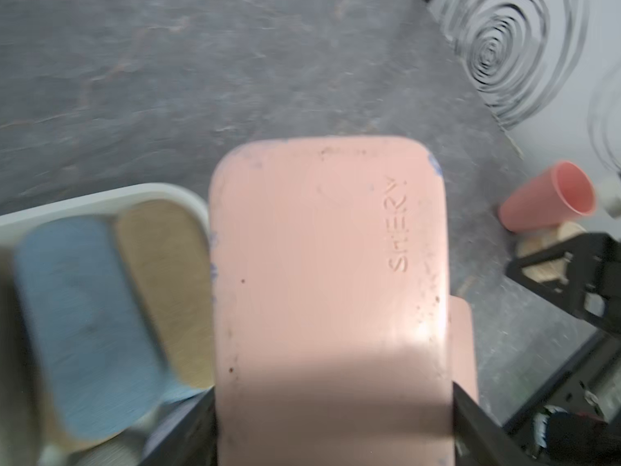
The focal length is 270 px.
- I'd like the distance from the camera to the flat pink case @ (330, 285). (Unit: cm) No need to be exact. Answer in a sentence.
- The depth of the flat pink case @ (330, 285) is 7 centimetres.
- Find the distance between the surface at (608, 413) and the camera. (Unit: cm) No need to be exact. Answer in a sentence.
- From where the picture was taken, the surface at (608, 413) is about 34 centimetres away.
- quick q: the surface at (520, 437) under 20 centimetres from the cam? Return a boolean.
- False
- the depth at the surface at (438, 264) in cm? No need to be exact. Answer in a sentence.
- Seen from the camera, the surface at (438, 264) lies at a depth of 7 centimetres.
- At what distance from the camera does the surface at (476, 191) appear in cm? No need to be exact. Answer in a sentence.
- Measured from the camera, the surface at (476, 191) is 44 centimetres away.
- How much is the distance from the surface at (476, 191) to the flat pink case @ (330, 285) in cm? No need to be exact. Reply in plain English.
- Straight-line distance, the surface at (476, 191) to the flat pink case @ (330, 285): 47 centimetres.
